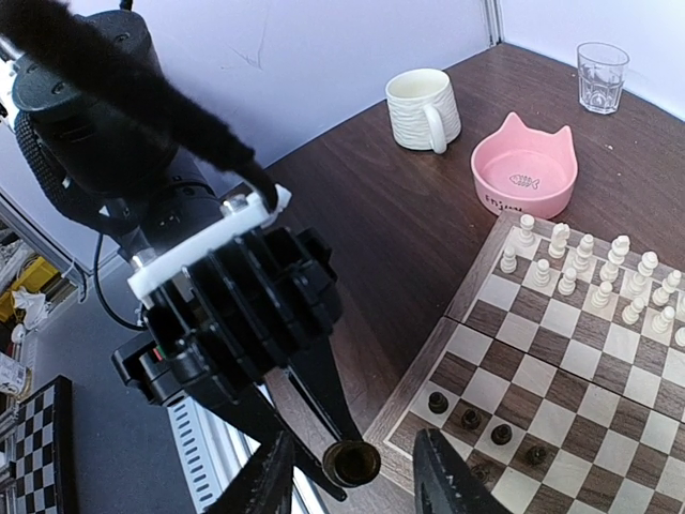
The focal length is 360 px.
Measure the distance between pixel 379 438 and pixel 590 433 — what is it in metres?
0.168

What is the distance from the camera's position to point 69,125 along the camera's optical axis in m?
0.091

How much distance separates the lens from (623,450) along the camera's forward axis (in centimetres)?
19.1

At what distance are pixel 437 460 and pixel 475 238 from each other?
0.336 metres

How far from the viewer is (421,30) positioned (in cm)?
62.5

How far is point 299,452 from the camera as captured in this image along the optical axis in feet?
0.409

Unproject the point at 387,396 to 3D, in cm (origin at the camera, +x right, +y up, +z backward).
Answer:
(3.6, -12.8, -30.8)

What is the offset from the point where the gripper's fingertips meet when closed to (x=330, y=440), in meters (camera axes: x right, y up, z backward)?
(-0.018, -0.113, -0.205)

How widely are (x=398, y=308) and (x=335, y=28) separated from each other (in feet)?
1.625

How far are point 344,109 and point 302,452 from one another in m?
0.646

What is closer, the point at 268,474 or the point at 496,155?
the point at 268,474

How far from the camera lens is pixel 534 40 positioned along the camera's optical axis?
601 mm

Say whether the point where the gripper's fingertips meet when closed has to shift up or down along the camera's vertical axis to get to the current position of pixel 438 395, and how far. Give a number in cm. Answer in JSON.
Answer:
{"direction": "down", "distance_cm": 5.6}

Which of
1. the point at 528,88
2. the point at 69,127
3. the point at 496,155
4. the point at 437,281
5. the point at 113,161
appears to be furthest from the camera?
the point at 528,88

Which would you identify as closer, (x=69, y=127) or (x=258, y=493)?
(x=258, y=493)

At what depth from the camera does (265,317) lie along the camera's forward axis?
6.1 centimetres

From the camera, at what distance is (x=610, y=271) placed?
0.864 ft

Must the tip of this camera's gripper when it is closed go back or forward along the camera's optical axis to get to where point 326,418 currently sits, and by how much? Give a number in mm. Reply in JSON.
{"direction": "forward", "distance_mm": 40}

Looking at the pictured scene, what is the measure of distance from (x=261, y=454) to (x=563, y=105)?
1.977 feet

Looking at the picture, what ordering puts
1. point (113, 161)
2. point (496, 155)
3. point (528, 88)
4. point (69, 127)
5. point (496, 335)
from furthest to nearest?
point (528, 88) > point (496, 155) > point (496, 335) > point (113, 161) > point (69, 127)

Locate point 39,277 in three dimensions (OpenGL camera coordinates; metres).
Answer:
(-0.666, -0.051, -0.585)

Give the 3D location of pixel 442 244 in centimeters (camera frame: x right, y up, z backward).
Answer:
(10.4, 1.0, -39.0)

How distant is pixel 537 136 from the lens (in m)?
0.396

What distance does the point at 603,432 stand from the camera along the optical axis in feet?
0.674

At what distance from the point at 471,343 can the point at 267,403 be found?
0.696ft

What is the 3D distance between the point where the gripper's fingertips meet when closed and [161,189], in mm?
134

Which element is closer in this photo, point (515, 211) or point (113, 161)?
point (113, 161)
